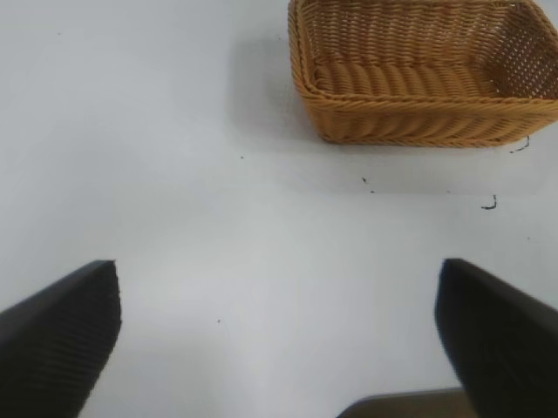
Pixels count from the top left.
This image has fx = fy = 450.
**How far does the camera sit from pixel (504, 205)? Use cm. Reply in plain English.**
Pixel (504, 205) appears at a camera distance of 36.6cm.

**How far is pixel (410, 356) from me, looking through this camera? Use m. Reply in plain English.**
Relative to the camera, pixel (410, 356) sits at a depth of 0.291m.

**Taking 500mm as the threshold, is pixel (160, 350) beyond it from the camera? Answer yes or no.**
No.

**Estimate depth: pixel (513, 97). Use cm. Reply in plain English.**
The range from the camera to pixel (513, 97) is 41.7cm.

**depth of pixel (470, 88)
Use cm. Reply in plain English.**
Relative to the camera, pixel (470, 88) sits at a depth of 43.4cm.

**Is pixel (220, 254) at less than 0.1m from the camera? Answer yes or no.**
No.

